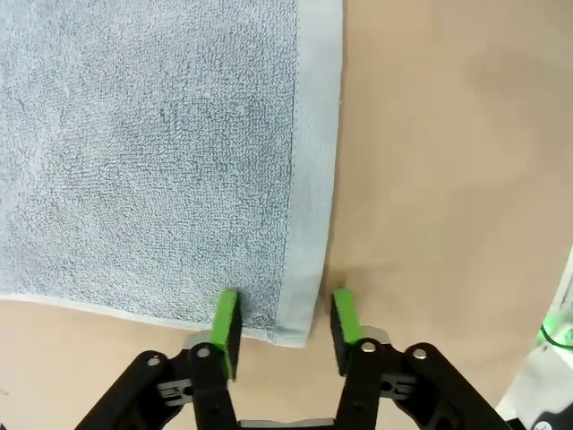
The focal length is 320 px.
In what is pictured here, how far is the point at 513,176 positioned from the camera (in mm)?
129

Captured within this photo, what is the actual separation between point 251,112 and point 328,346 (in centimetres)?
12.3

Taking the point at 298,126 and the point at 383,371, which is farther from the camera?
the point at 298,126

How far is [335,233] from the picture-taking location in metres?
0.142

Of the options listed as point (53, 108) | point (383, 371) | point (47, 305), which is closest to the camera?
point (383, 371)

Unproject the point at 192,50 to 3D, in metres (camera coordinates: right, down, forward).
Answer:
(-0.038, -0.069, 0.116)

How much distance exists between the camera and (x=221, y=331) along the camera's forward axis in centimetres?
11.7

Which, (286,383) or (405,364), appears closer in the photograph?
(405,364)

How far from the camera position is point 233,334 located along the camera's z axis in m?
0.126

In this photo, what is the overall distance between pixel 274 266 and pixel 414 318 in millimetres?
80

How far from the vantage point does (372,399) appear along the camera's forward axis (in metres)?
0.080

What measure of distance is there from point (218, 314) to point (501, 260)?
14.4cm

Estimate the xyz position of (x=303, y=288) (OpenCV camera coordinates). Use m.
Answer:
(0.009, 0.032, 0.152)

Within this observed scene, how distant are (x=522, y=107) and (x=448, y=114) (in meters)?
0.043

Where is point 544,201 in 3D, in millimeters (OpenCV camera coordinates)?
(136, -11, 132)

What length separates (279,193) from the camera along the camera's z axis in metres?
0.136

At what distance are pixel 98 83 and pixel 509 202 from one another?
7.96 inches

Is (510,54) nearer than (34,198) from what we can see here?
Yes

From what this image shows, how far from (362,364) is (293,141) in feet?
0.287

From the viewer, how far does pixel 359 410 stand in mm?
76

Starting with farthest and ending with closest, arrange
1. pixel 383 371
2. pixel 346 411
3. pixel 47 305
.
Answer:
pixel 47 305
pixel 383 371
pixel 346 411

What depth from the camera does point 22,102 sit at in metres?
0.121

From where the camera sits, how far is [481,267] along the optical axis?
146 mm
